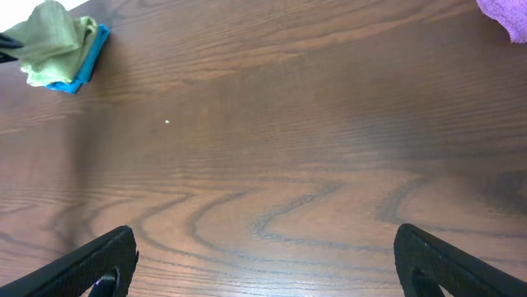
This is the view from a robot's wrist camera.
- if the hand moves 10 centimetres straight ahead, does it still fall short of the purple cloth at <511, 21>
True or false?
- True.
- How should I move, left or right, to get my gripper in line with the purple cloth at <511, 21>?
- Right.
- According to the camera on the gripper, do we move up or down to point at the purple cloth at <511, 21>?
- Up.
